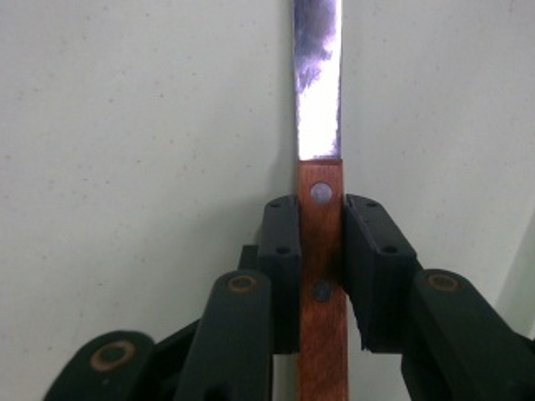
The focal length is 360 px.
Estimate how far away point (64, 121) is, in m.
0.099
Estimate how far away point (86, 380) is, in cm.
4.9
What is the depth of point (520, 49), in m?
0.154
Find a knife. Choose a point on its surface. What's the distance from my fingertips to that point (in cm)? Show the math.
Where the fingertips would meet: at (322, 224), depth ≈ 11.4 cm
Knife: at (318, 375), depth ≈ 9.7 cm
Ahead = object depth - fingertip depth = 9.7 - 11.4 = -1.7 cm
Right of the fingertips ≈ -0.2 cm
Down from the fingertips ≈ 3.9 cm
Straight-line distance = √(ahead² + right² + down²) = √((-1.7)² + (-0.2)² + 3.9²) = 4.3 cm
